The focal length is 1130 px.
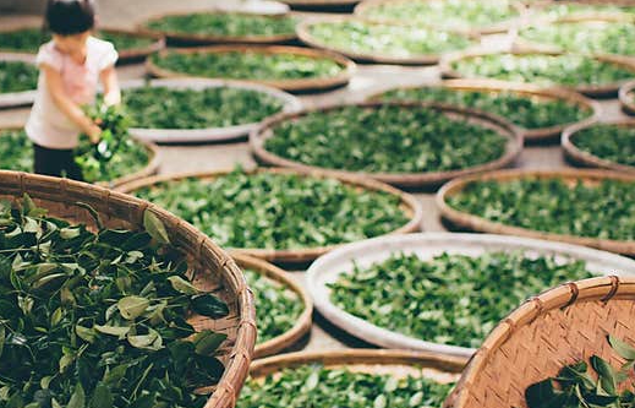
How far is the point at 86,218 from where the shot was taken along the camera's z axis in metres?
2.23

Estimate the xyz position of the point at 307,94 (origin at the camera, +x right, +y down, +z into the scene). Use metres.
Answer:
(-0.05, -0.58, 6.07)

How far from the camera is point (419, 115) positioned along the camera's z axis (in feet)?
17.1

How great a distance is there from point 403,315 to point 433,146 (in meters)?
1.73

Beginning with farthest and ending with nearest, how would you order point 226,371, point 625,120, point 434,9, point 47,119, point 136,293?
point 434,9 > point 625,120 > point 47,119 > point 136,293 > point 226,371

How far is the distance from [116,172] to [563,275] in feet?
5.76

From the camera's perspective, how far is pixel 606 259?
3.53 m

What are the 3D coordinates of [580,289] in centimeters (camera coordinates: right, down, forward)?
(47, 15, 206)

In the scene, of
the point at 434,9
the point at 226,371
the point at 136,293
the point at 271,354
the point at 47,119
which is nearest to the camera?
the point at 226,371

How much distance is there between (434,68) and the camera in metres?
6.85

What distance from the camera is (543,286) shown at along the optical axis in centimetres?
334

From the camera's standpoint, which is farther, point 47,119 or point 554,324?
point 47,119

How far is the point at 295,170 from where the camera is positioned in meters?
4.34

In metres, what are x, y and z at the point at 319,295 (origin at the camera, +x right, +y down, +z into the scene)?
(0.01, 0.26, 3.30)

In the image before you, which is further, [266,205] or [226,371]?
[266,205]

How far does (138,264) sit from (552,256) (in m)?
1.83

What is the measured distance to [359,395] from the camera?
2.67 m

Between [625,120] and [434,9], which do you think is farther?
[434,9]

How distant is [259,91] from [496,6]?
10.8 ft

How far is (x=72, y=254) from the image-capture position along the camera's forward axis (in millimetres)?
2048

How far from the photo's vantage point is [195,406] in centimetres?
166

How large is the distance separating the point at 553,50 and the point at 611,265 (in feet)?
11.2

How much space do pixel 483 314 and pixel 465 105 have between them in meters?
2.45
